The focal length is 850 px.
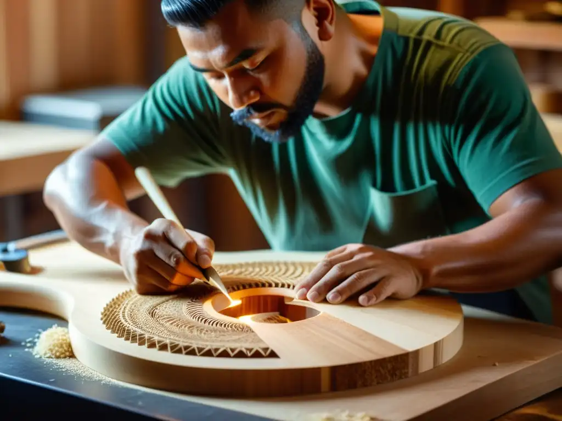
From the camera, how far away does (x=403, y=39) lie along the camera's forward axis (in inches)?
70.4

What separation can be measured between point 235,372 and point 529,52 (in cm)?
237

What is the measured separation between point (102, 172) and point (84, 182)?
2.1 inches

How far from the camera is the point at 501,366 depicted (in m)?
1.28

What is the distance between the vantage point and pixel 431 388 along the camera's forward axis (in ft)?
3.94

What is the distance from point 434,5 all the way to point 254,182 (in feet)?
4.07

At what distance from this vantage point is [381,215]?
1.83 meters

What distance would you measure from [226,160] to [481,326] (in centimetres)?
82

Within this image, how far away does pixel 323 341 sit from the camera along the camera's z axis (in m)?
1.26

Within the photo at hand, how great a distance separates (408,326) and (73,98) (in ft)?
7.14

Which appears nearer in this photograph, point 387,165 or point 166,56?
point 387,165

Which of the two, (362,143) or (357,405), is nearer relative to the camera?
(357,405)

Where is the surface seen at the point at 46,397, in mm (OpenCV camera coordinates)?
(-329, 263, 1197)

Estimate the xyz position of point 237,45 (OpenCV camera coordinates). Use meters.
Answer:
(-0.08, -0.29, 1.51)

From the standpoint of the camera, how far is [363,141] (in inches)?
71.2

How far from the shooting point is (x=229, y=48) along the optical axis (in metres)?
1.51

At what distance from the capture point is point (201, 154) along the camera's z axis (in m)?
2.03

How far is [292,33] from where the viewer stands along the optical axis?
1.61 meters

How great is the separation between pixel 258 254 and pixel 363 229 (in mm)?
251

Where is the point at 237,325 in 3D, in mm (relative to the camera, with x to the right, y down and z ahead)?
(-69, 182, 1348)

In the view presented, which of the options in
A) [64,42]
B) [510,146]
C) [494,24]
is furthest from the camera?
[64,42]

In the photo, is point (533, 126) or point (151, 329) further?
point (533, 126)

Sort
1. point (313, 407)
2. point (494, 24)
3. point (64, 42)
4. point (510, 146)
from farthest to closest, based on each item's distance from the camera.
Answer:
point (64, 42)
point (494, 24)
point (510, 146)
point (313, 407)
